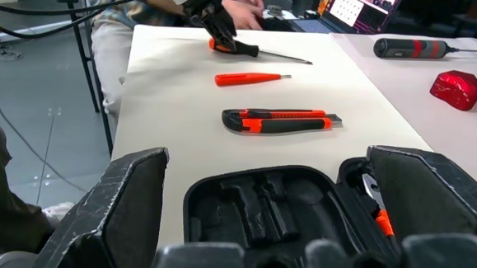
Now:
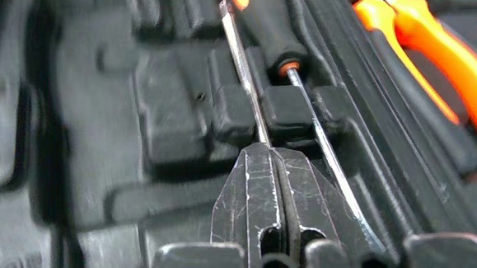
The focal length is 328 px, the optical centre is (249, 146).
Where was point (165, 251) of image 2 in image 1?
on the gripper
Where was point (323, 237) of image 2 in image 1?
on the gripper
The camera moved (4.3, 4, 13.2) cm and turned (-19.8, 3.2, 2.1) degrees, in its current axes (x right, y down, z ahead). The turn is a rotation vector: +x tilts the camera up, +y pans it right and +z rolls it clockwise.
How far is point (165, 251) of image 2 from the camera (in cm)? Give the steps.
Same point in image 1: it moves with the camera, so can't triangulate
Estimated depth ≈ 5.2 cm
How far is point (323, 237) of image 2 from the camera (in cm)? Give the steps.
Same point in image 1: it moves with the camera, so can't triangulate
Estimated depth ≈ 6.1 cm
